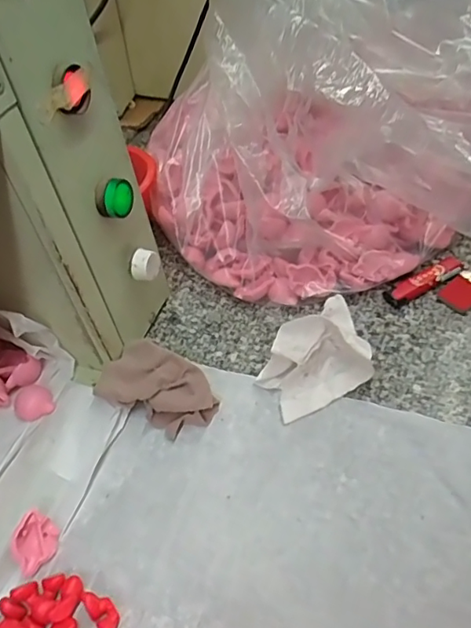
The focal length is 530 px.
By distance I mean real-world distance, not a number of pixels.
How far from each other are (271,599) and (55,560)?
14.3 cm

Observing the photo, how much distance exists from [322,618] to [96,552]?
5.74 inches

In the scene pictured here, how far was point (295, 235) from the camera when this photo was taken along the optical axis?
0.482 metres

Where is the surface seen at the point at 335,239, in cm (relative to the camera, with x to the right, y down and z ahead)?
(8.8, -6.6, 46.8)

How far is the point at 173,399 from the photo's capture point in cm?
39.9

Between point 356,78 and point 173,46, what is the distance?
461 mm

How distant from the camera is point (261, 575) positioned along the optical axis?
0.320 meters

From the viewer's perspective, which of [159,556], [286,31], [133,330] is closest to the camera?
[159,556]

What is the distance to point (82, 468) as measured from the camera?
38.5 cm

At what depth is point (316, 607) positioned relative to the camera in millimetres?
305

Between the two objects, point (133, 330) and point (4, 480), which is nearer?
point (4, 480)

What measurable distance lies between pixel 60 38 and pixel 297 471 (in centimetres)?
31.6

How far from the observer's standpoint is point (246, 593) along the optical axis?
315 mm

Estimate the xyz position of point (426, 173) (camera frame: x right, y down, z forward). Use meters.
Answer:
(0.178, -0.130, 0.493)

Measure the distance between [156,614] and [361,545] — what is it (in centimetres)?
13.1

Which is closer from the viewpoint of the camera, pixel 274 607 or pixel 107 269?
pixel 274 607

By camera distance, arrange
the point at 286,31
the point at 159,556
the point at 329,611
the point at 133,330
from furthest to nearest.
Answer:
the point at 133,330, the point at 286,31, the point at 159,556, the point at 329,611

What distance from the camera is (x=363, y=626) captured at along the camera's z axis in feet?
0.972

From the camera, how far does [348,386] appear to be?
411 mm

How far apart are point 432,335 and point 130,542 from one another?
0.281m

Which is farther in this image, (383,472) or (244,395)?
(244,395)

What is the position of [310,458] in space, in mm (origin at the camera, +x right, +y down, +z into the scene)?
(53, 102, 374)

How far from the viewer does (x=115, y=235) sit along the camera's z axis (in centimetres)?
40.1
